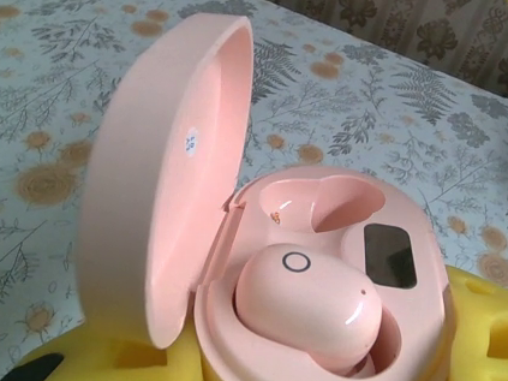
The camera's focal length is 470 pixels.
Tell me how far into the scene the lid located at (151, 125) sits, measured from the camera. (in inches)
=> 1.9in
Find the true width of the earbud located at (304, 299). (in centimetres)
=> 1.4cm
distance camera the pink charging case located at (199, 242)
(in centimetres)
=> 7.9cm
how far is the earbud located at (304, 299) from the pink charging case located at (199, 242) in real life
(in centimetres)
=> 2.5cm
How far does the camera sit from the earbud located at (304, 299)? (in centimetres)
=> 6.2cm
